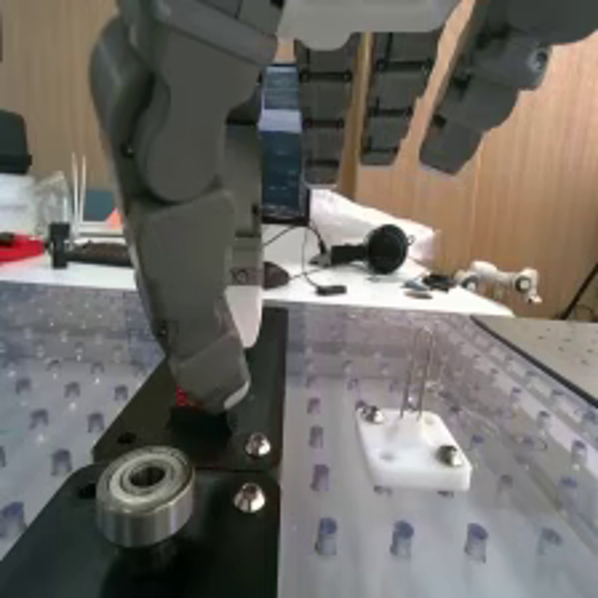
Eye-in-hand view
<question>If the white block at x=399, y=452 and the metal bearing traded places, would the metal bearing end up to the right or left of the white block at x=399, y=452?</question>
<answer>Right.</answer>
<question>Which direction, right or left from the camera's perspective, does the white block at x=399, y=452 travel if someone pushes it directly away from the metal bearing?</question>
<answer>Right.</answer>
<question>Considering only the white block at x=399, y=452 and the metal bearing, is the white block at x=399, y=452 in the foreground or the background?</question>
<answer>The background.</answer>
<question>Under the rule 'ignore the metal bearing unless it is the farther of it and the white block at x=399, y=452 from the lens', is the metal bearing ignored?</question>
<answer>Yes.</answer>
